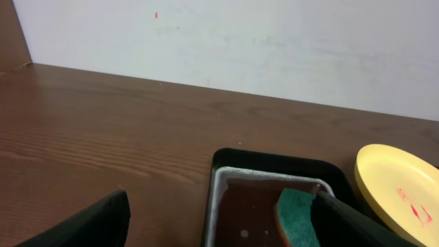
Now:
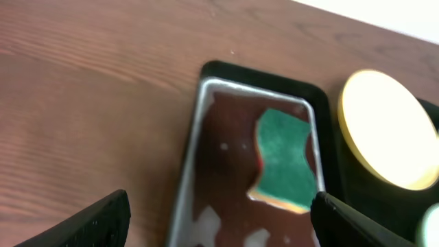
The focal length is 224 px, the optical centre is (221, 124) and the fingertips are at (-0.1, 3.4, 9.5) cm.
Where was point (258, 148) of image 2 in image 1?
[283, 231]
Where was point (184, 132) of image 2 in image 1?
[200, 221]
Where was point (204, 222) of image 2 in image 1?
out of view
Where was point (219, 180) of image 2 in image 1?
out of view
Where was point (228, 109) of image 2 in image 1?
[244, 194]
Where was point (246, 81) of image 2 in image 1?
[257, 166]
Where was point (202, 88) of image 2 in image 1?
[215, 176]
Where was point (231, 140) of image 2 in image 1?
[251, 227]
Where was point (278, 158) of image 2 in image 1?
[306, 239]
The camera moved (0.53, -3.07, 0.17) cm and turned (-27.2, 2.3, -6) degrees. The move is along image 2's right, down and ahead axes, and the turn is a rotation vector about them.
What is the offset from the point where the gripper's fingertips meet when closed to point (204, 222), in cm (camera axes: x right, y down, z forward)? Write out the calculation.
In image 1: out of view, so can't triangulate
Depth by eye ~ 23.0 cm
Right of the camera = (x - centre x) * depth / focal length = (204 - 221) * 23.0 / 224 = -1.7 cm
Down from the camera = (y - centre y) * depth / focal length = (222 - 124) * 23.0 / 224 = 10.1 cm
From the fingertips = (right, down, depth) - fingertips = (-1.7, 10.1, 23.0) - (-0.1, 3.4, 9.5) = (-1.6, 6.7, 13.5) cm
Between the fingers? no
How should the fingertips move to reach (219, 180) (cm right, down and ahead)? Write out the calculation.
In image 1: out of view, so can't triangulate
Depth by eye ~ 25.6 cm
Right of the camera = (x - centre x) * depth / focal length = (219 - 221) * 25.6 / 224 = -0.2 cm
Down from the camera = (y - centre y) * depth / focal length = (180 - 124) * 25.6 / 224 = 6.4 cm
From the fingertips = (right, down, depth) - fingertips = (-0.2, 6.4, 25.6) - (-0.1, 3.4, 9.5) = (-0.1, 3.0, 16.1) cm
Between the fingers? no
